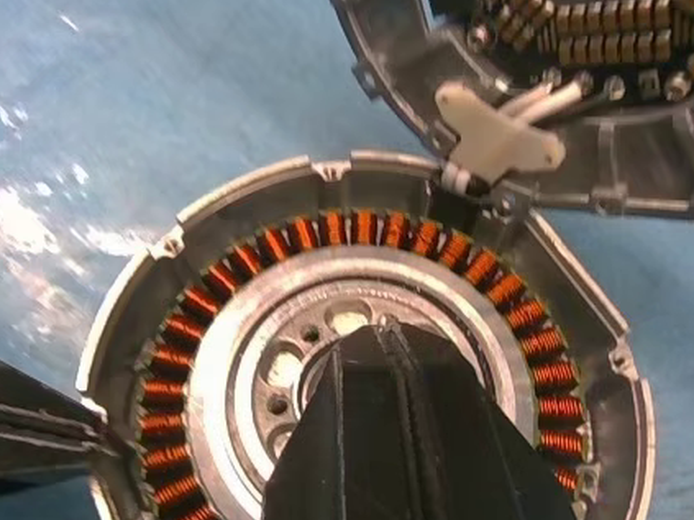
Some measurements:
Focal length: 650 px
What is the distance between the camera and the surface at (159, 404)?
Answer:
Approximately 11.5 cm.
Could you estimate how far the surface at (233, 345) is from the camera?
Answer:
It's about 11.8 cm away.
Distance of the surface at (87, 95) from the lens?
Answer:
Somewhere near 17.7 cm.
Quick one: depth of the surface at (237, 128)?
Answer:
Around 17.6 cm.
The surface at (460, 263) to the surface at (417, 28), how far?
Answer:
approx 4.5 cm
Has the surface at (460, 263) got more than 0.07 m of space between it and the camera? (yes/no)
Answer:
yes
